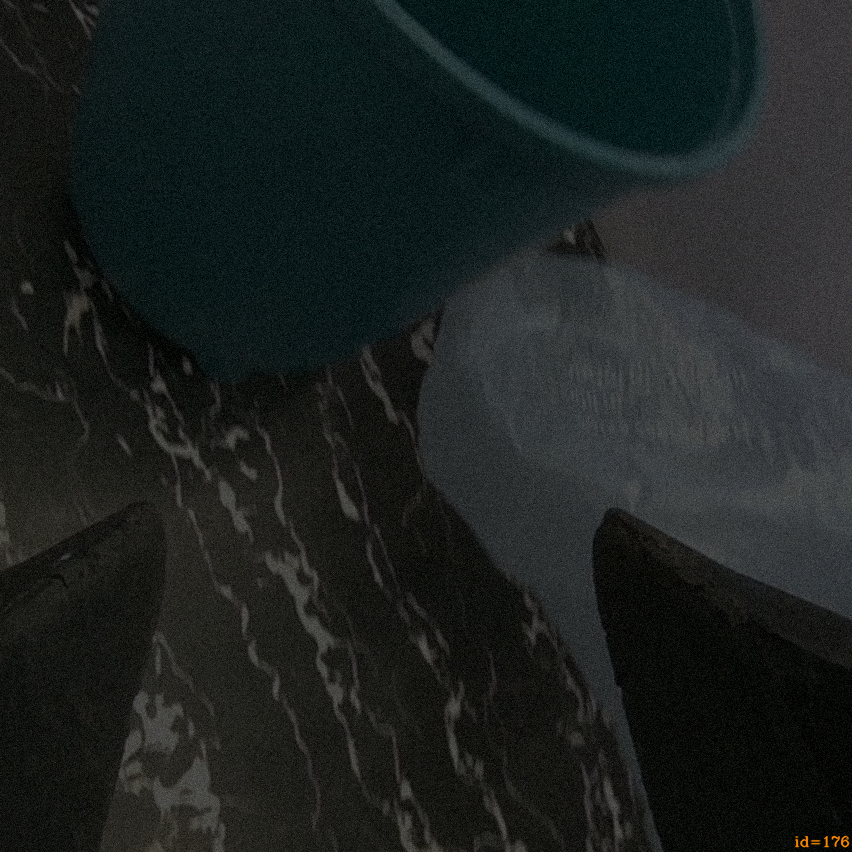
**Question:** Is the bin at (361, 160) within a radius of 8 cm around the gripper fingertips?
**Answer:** no

